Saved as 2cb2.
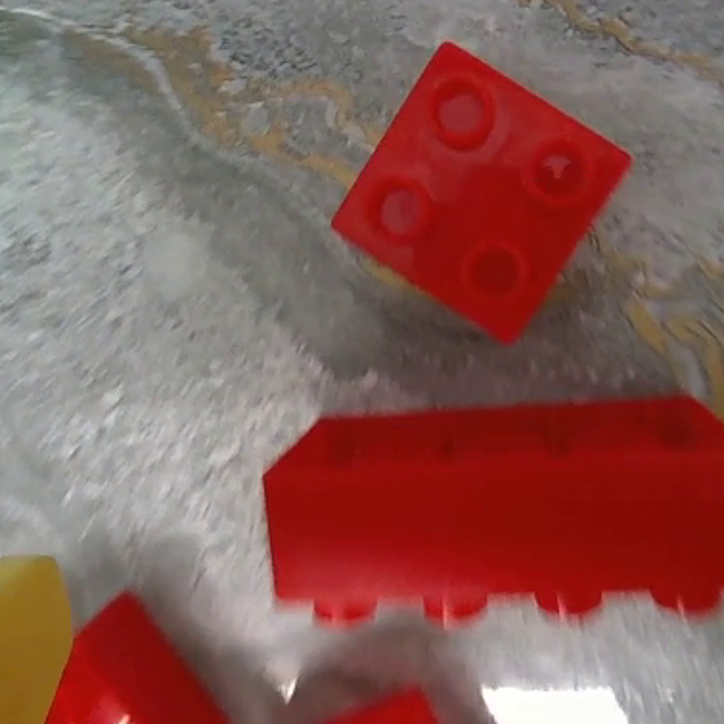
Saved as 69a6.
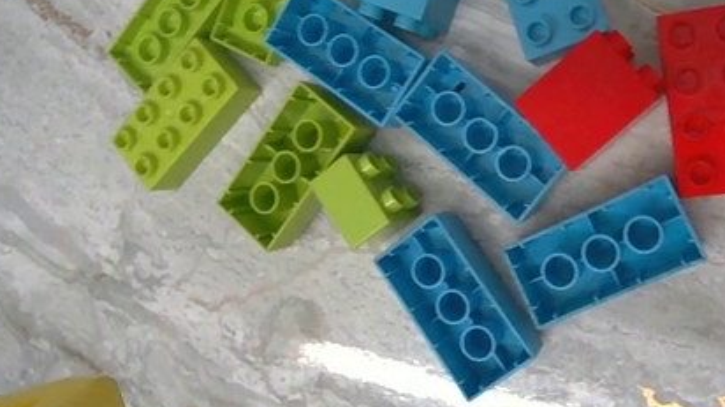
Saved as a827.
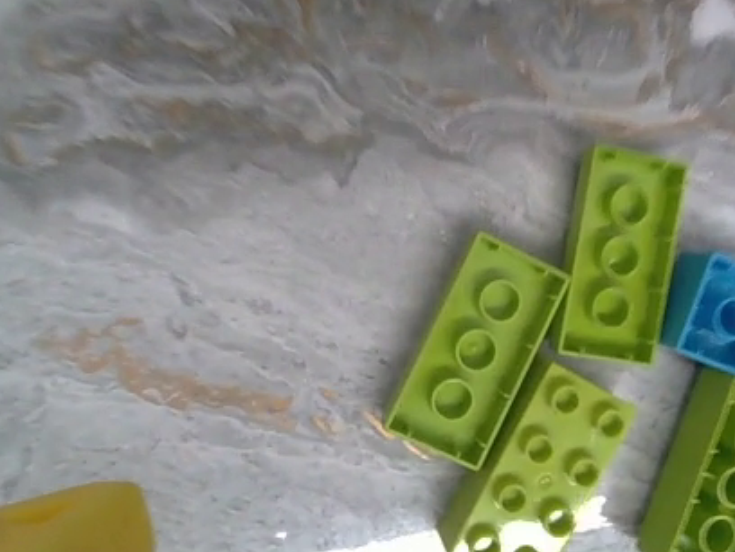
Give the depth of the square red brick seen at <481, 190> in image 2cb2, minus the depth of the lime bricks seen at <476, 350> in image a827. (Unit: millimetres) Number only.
-108
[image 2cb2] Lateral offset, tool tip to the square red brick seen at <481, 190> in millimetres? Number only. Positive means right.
+7
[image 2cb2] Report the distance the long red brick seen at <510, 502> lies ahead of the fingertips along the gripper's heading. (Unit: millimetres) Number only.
6
